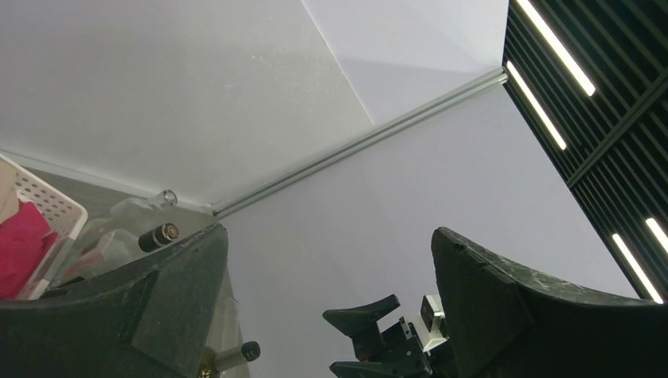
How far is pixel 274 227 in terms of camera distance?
41.02 inches

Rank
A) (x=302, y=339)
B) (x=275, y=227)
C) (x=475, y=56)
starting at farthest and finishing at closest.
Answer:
(x=275, y=227)
(x=302, y=339)
(x=475, y=56)

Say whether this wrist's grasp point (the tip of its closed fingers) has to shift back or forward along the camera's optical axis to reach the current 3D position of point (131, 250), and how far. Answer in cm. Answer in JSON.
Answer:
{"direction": "forward", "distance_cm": 35.6}

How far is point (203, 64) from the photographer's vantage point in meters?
0.59

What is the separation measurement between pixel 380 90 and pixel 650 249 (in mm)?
3023

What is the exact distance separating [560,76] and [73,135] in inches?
132.83

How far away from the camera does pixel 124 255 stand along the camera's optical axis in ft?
1.65

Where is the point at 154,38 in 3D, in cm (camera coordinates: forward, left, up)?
(51.7, 27.4, 23.5)

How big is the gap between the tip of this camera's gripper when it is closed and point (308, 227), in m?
0.86

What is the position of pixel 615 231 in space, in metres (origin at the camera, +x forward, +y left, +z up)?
(2.898, -2.428, -0.344)

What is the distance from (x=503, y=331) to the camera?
8.4 centimetres

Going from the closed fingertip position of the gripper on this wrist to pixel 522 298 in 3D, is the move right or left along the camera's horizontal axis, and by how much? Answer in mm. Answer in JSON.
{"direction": "right", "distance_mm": 45}

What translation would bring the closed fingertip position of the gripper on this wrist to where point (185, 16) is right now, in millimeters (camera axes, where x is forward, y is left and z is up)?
(355, 219, 280)

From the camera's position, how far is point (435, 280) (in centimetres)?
84.1

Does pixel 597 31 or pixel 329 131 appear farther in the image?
pixel 597 31

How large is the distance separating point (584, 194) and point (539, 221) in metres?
2.96

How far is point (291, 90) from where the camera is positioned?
0.72 m

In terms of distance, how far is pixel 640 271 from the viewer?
9.109 feet

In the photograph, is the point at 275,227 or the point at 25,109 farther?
the point at 275,227

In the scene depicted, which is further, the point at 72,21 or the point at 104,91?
the point at 104,91

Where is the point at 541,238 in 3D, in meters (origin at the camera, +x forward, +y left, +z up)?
(0.786, -0.484, -0.109)

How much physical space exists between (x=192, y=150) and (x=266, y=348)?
0.57 metres

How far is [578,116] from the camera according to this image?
2.80m

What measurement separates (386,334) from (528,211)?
0.51m

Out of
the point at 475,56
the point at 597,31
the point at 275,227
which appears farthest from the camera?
the point at 597,31

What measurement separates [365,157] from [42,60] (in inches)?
28.77

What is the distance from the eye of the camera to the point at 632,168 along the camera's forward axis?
248.4cm
